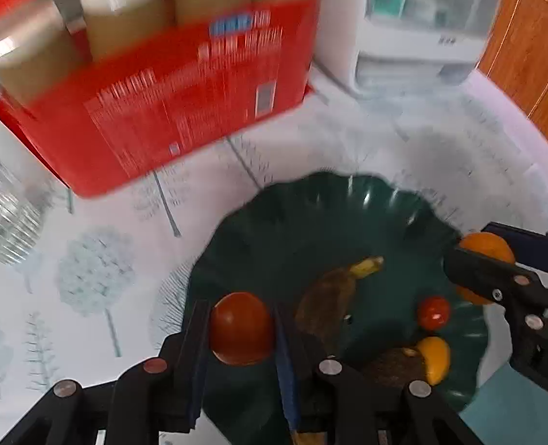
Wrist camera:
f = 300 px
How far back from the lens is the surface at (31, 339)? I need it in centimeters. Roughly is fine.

19

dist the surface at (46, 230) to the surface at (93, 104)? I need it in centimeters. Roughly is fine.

17

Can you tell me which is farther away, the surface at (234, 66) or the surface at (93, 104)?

surface at (234, 66)

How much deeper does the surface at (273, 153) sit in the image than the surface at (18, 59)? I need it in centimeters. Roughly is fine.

19

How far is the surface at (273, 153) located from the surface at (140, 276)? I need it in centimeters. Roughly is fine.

17

